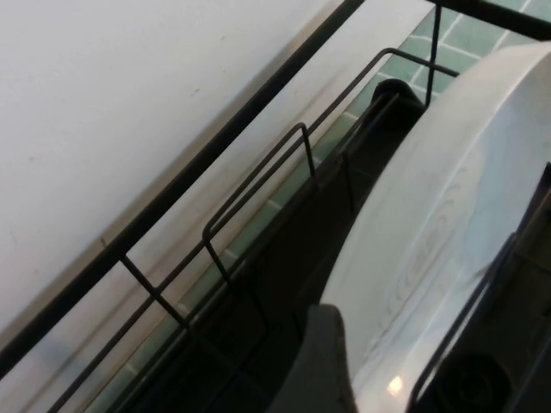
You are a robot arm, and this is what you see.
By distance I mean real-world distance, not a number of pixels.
Query: Any idea how far pixel column 169, row 146 is from pixel column 115, row 52? Reply in plain English.
Result: distance from pixel column 169, row 146 to pixel column 115, row 52 is roughly 5cm
Query: Can you tell how far pixel column 171, row 119 is from the camera? Reply in plain English.
Result: The estimated depth of pixel column 171, row 119 from the camera is 22cm.
Query: Pixel column 6, row 310 — depth? Reply in plain English.
Result: From the lens, pixel column 6, row 310 is about 20cm away.
Query: Between pixel column 6, row 310 and pixel column 86, row 167, how far is it? Reply in plain English.
Result: The segment joining pixel column 86, row 167 and pixel column 6, row 310 has a length of 6cm.
Query: If I drew a straight line from pixel column 126, row 372 to pixel column 171, row 119, how long would it be? Reply in plain English.
Result: The 3D distance between pixel column 126, row 372 and pixel column 171, row 119 comes to 14cm.
Query: Less than 10cm between the lens and pixel column 86, row 167?
Result: No.
Query: How far back from the lens is pixel column 426, row 33? Reply in plain English.
Result: Seen from the camera, pixel column 426, row 33 lies at a depth of 35cm.
